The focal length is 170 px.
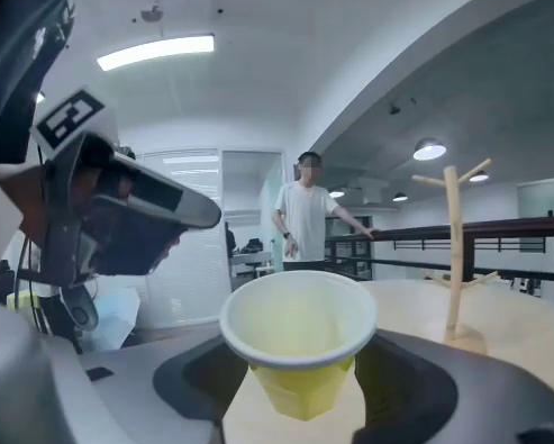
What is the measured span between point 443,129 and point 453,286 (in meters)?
4.955

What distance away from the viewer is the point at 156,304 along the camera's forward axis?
6.096 feet

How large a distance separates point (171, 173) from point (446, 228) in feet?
9.257

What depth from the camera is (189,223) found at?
13.8cm

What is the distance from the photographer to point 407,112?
256.3 cm

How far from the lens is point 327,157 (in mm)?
4623

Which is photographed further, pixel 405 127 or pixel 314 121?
pixel 405 127

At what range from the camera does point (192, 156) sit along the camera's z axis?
7.314 feet

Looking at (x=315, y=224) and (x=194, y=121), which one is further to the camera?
(x=194, y=121)

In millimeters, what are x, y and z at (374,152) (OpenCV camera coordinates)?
(2676, -2050, 4206)

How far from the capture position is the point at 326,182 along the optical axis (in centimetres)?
545.6

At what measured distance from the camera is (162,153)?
212.7cm

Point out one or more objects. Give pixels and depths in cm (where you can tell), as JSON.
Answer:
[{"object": "tree", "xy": [455, 251], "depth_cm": 19.2}, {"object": "cup", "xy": [297, 342]}]

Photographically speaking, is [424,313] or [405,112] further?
[405,112]

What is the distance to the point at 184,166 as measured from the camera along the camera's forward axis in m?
2.188

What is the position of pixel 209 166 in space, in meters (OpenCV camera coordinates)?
(-0.922, -0.756, 2.275)

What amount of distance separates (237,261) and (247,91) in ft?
10.814

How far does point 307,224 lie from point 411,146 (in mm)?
4554
